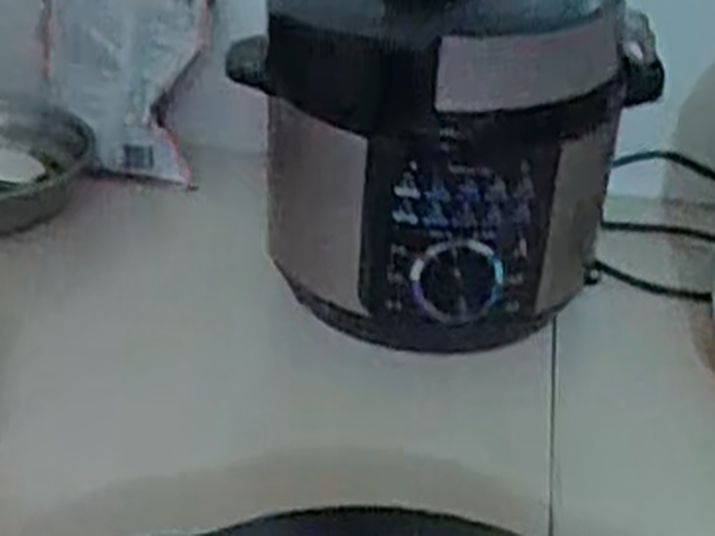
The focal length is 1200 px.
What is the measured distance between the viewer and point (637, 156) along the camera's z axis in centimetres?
112.1

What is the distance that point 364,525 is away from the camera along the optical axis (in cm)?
63.2

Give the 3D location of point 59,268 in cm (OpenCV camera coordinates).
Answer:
(-26.1, 0.0, 107.5)

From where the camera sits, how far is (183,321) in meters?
1.070

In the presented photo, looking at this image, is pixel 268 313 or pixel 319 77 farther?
pixel 268 313

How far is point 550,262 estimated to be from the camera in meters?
0.863

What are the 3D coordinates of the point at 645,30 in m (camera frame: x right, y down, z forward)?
(0.210, -0.173, 0.873)

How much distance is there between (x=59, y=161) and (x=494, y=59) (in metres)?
0.482

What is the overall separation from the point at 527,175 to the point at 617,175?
12.55 inches

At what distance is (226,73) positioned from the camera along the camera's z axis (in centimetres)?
90.1

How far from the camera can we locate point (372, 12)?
31.61 inches

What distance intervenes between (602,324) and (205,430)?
39.1 centimetres

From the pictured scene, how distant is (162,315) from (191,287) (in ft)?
0.193

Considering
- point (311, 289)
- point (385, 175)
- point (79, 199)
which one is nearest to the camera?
point (385, 175)

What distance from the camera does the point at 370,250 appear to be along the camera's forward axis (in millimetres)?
852

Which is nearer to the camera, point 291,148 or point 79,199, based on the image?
point 291,148

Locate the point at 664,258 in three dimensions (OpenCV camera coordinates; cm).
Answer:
(30.0, -1.0, 116.3)

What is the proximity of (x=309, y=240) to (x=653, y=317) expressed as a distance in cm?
28.0

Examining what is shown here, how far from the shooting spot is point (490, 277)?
33.56 inches

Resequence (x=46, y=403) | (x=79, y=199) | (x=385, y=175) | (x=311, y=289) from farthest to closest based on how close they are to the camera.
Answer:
(x=46, y=403) > (x=79, y=199) > (x=311, y=289) > (x=385, y=175)

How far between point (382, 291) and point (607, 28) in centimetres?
24.7

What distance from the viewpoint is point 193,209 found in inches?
40.68

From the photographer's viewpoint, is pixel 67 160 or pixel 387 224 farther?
pixel 67 160
